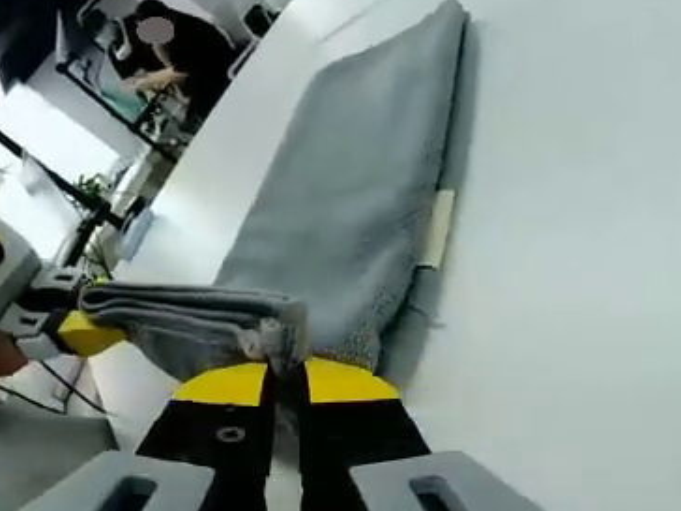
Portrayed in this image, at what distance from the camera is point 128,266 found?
0.696 meters

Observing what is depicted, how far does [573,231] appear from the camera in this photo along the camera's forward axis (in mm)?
131

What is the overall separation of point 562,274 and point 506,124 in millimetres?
90

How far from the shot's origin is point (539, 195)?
150 mm

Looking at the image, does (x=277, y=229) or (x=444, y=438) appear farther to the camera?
(x=277, y=229)

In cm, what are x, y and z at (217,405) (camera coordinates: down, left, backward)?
(3.4, 2.6, -8.1)

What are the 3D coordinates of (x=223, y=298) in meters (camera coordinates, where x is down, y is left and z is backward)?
(0.017, 0.044, -0.147)

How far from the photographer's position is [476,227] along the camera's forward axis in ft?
0.553

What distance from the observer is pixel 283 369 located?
0.118 metres

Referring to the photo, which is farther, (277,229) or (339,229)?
(277,229)

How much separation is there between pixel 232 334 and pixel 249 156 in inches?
14.87

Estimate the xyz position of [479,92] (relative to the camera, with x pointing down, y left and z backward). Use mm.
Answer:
(-90, -85, -207)

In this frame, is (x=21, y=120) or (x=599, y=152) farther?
(x=21, y=120)

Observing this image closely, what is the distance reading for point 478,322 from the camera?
146 millimetres

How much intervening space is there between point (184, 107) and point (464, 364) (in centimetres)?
249.4

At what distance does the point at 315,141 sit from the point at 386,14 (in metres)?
0.222

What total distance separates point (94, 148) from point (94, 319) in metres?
4.741

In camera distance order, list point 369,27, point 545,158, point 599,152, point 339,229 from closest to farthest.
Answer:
point 599,152
point 545,158
point 339,229
point 369,27

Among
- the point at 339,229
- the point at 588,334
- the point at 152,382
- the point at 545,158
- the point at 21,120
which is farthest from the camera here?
the point at 21,120

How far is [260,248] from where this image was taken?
0.886 ft

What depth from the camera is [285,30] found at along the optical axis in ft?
2.728

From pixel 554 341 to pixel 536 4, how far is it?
210 mm

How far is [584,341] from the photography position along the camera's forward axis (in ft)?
0.361
